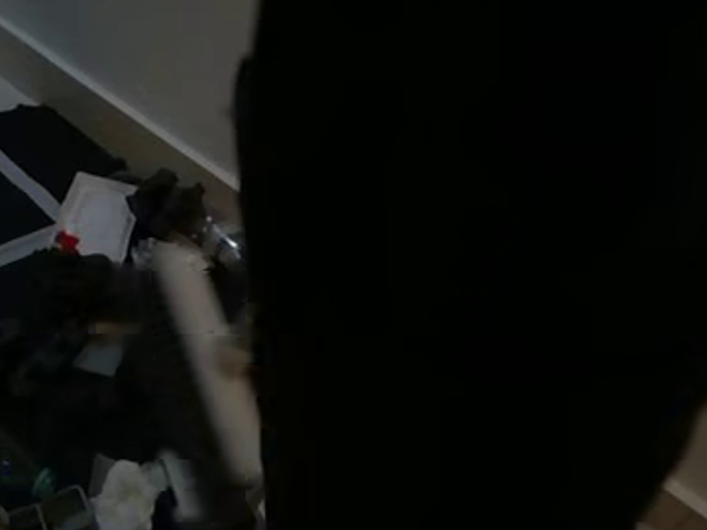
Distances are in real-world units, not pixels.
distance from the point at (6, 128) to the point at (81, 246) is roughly 252 millimeters
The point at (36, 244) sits 813 millimeters from the camera.
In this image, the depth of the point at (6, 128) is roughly 901 millimeters.
